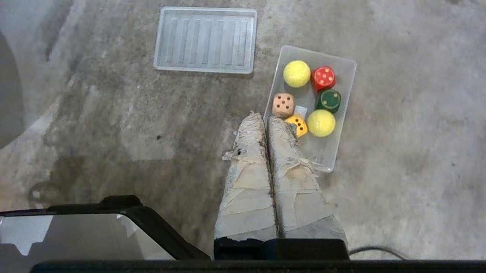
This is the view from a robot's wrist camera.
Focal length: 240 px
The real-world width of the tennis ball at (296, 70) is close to 65 millimeters.
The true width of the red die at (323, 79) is 56 millimeters.
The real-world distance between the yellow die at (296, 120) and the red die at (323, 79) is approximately 120 millimeters.
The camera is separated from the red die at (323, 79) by 586 millimeters.
